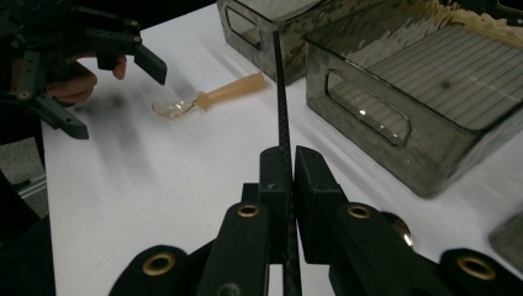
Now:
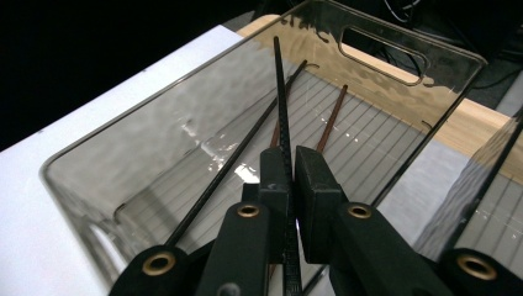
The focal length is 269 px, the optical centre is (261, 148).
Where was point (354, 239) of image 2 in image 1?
on the gripper
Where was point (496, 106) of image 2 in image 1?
out of view
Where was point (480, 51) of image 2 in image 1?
out of view
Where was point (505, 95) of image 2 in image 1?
out of view
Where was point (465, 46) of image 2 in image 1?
out of view
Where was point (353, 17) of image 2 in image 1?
out of view
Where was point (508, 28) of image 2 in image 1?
out of view
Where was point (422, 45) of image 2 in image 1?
out of view
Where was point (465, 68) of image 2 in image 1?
out of view
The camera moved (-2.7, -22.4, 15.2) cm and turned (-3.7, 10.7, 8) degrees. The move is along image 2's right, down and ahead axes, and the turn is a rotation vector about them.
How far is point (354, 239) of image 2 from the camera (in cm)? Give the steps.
In image 1: it moves with the camera, so can't triangulate
Depth ≈ 5.8 cm
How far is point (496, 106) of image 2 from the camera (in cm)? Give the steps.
In image 1: out of view, so can't triangulate
Depth ≈ 109.0 cm
